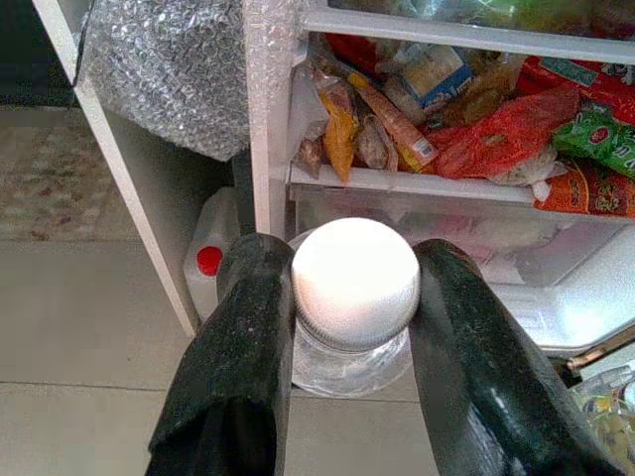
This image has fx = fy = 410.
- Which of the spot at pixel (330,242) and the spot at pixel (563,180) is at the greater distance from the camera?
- Of the spot at pixel (330,242) and the spot at pixel (563,180), the camera is farther from the spot at pixel (563,180).
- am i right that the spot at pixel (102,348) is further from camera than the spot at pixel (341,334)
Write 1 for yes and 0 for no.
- 1
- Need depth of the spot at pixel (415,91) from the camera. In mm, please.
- In this image, the depth of the spot at pixel (415,91) is roughly 569 millimeters.
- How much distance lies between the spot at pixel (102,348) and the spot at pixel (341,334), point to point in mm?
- In the real scene, the spot at pixel (102,348) and the spot at pixel (341,334) are separated by 827 millimeters, point to point.
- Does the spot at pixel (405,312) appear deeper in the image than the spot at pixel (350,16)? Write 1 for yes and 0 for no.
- 0
